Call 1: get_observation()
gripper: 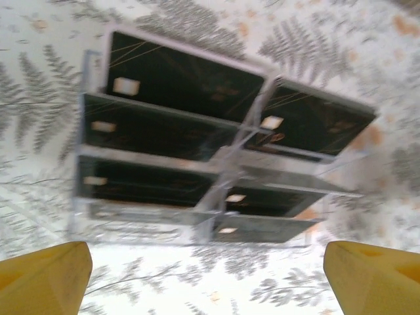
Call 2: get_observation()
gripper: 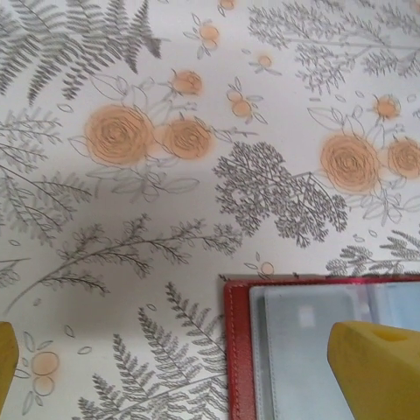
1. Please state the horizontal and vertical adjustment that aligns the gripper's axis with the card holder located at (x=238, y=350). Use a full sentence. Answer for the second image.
The gripper is lined up with the card holder located at (x=238, y=350) once it moves 29mm right and 70mm down.
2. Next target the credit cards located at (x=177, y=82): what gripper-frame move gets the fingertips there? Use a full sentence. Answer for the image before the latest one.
Getting the fingertips onto the credit cards located at (x=177, y=82) requires moving 21mm left, 48mm up and 75mm forward.
